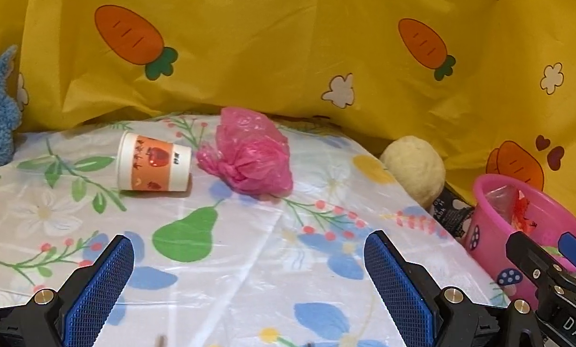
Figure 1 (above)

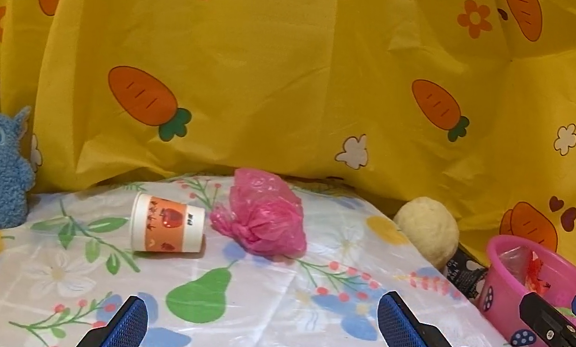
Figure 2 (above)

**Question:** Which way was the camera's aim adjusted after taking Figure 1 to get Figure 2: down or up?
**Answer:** Up

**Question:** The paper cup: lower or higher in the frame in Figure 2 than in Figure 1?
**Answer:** Lower

